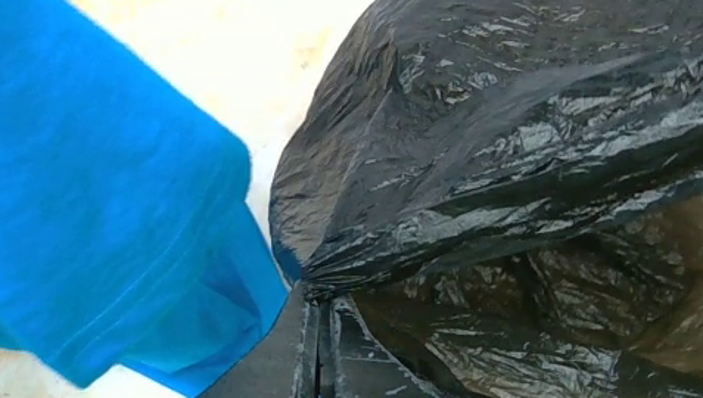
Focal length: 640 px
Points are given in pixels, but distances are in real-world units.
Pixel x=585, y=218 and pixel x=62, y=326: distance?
The distance from pixel x=585, y=218 to pixel x=62, y=326 is 13.0 cm.
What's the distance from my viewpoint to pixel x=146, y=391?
The z-distance from the camera to pixel x=146, y=391 is 40.9 cm.
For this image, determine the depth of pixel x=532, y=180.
The estimated depth of pixel x=532, y=180 from the camera is 12.1 cm.
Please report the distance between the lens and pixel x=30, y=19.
In this image, the depth of pixel x=30, y=19 is roughly 12.8 cm.
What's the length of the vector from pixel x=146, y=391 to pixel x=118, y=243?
The real-world distance between pixel x=146, y=391 and pixel x=118, y=243 is approximately 28.1 cm.
